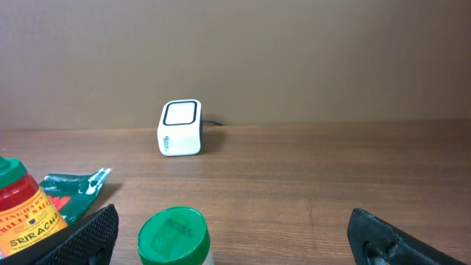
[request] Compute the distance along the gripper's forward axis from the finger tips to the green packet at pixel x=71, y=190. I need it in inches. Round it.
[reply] 10 inches.
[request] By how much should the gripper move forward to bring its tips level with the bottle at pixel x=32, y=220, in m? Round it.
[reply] 0.10 meters.
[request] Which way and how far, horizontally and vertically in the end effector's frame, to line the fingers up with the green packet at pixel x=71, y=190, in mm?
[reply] Left: 275 millimeters / down: 184 millimeters.
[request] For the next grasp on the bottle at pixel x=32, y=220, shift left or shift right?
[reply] Left.
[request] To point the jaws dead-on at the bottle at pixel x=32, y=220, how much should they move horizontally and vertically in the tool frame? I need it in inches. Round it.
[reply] Left: 8 inches / down: 4 inches.
